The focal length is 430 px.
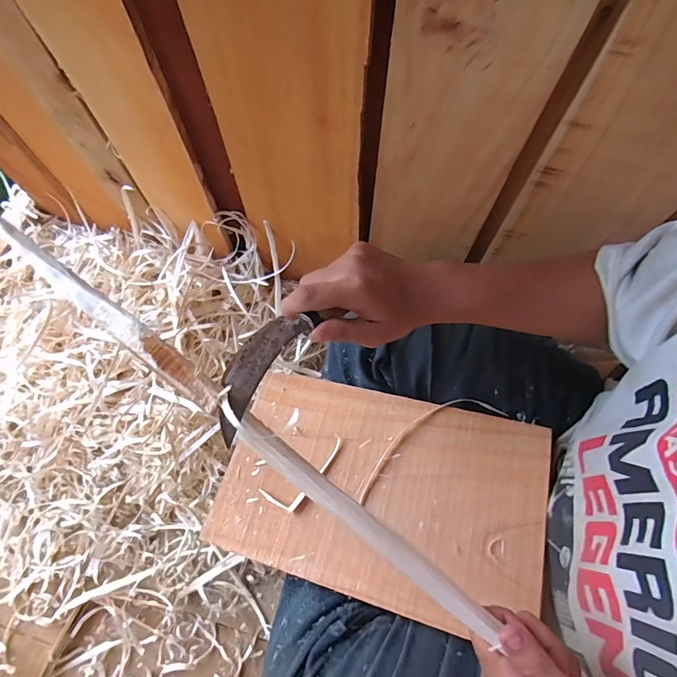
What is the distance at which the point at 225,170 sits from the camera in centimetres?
56.6

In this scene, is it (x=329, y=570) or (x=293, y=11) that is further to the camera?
(x=329, y=570)

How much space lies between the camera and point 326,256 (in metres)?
0.63

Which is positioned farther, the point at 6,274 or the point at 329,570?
the point at 6,274

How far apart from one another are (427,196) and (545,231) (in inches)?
5.25

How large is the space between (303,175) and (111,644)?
0.64m

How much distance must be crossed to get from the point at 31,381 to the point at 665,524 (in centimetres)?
77.3

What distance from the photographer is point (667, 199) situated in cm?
38.8

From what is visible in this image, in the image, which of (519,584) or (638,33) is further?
(519,584)

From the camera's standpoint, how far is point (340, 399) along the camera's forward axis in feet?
1.62

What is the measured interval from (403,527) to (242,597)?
29.9 centimetres

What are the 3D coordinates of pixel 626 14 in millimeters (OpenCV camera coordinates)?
(185, -208, 274)

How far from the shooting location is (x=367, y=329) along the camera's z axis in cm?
34.1

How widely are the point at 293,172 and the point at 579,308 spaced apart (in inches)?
13.17

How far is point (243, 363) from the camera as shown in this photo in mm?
281

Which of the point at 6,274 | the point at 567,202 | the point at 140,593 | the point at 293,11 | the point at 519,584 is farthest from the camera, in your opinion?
the point at 6,274

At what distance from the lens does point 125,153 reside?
560 mm

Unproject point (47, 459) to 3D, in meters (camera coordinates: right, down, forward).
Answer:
(-0.421, 0.175, 0.619)

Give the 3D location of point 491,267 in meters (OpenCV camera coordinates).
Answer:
(0.136, -0.063, 0.381)

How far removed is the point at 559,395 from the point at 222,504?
39.2cm

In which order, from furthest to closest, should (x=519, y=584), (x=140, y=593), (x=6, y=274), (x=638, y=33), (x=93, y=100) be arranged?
(x=6, y=274) > (x=140, y=593) > (x=93, y=100) > (x=519, y=584) > (x=638, y=33)

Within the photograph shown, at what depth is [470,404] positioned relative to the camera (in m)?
0.47

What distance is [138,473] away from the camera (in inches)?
24.33
